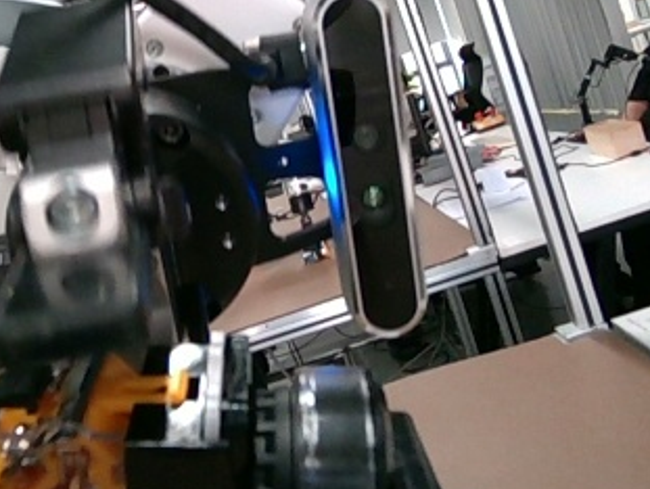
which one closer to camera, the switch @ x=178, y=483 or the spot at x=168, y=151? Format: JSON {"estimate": "switch @ x=178, y=483"}
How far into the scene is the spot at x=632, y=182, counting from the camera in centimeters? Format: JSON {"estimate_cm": 256.9}
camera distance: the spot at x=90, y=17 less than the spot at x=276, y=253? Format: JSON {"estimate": true}
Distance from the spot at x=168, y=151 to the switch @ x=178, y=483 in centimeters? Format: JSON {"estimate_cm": 9.8}
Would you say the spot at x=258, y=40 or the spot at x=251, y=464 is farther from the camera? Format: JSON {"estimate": "spot at x=258, y=40"}
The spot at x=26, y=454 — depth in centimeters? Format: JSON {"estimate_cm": 12.9}
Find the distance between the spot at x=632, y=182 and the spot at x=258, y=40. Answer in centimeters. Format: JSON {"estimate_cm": 253.9}
